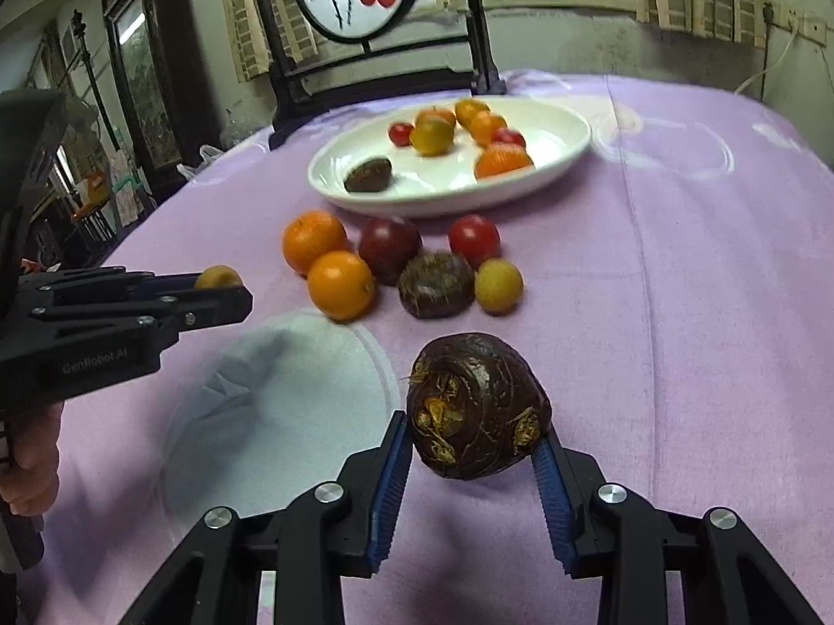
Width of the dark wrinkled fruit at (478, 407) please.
The estimated width of the dark wrinkled fruit at (478, 407) is 3.9 centimeters.
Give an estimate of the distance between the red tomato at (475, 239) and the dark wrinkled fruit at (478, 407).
The real-world distance between the red tomato at (475, 239) and the dark wrinkled fruit at (478, 407) is approximately 13.8 centimeters.
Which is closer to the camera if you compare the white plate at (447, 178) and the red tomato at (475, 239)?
Of the white plate at (447, 178) and the red tomato at (475, 239), the lower depth value goes to the red tomato.
